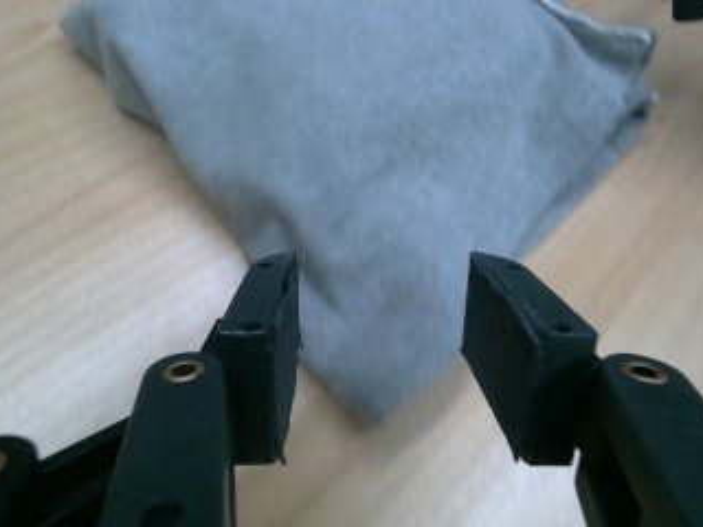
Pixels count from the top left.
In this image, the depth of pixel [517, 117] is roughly 21 centimeters.
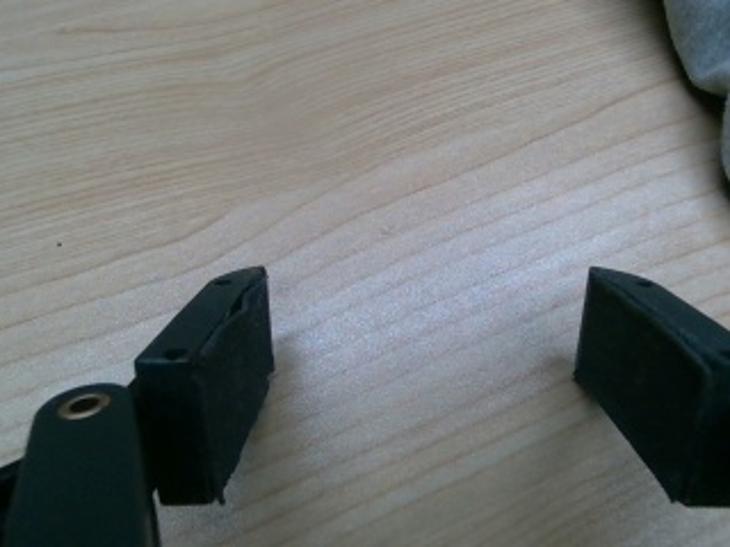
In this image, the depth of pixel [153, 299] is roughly 12 centimeters.
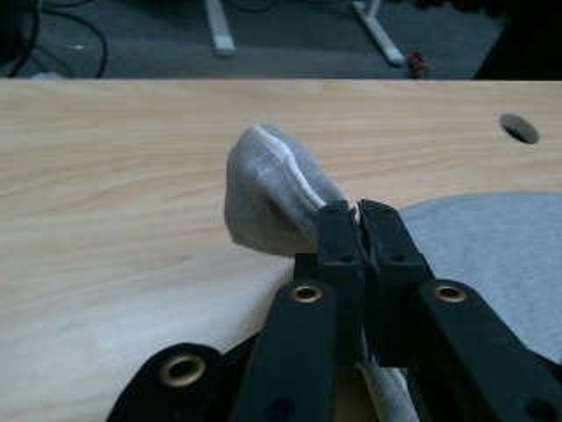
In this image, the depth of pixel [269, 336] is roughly 6 centimeters.
